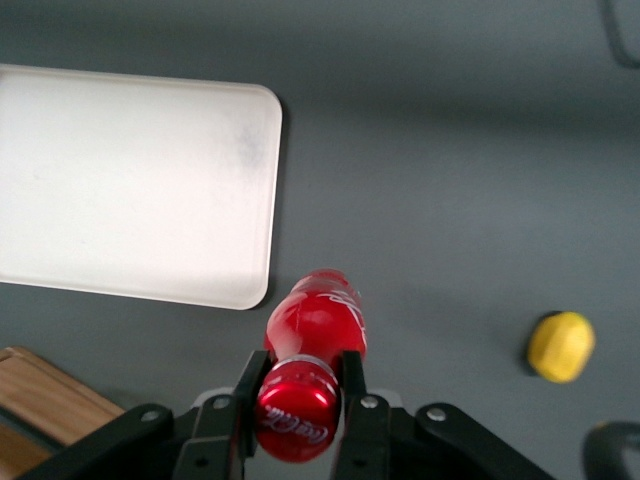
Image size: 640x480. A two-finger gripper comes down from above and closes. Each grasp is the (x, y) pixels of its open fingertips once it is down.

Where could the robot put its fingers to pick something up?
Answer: [[522, 326], [593, 345]]

